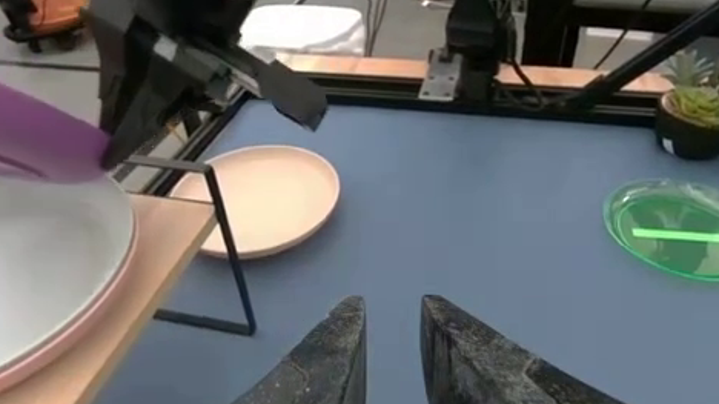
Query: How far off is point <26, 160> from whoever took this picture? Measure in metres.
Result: Estimated at 0.240 metres.
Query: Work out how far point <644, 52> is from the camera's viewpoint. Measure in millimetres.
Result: Point <644, 52> sits about 657 millimetres away.
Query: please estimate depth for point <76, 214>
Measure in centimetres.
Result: Its depth is about 34.0 centimetres.
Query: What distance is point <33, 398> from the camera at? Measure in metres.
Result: Somewhere near 0.254 metres.
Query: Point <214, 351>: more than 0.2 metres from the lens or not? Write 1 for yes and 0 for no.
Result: 1
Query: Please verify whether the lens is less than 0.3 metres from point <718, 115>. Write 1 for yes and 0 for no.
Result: 0
